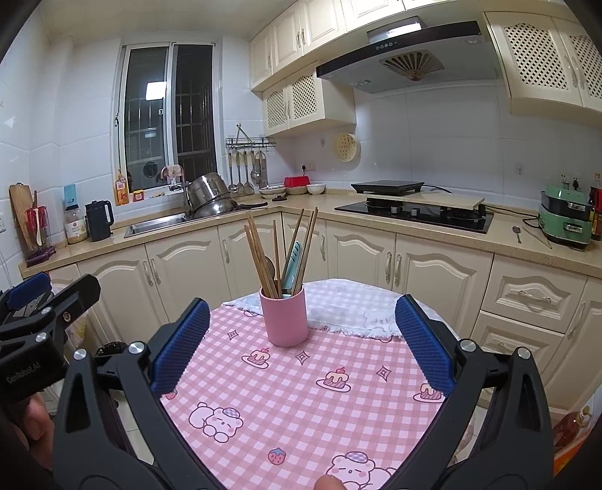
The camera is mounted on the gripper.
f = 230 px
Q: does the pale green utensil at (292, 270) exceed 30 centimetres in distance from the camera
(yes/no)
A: yes
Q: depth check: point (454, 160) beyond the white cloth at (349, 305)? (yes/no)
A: yes
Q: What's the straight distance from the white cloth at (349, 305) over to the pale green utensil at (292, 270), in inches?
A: about 6.9 inches
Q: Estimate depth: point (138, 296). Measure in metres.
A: about 0.985 metres
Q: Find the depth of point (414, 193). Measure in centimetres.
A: about 106.5 centimetres
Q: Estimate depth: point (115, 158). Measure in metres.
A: about 1.229 metres
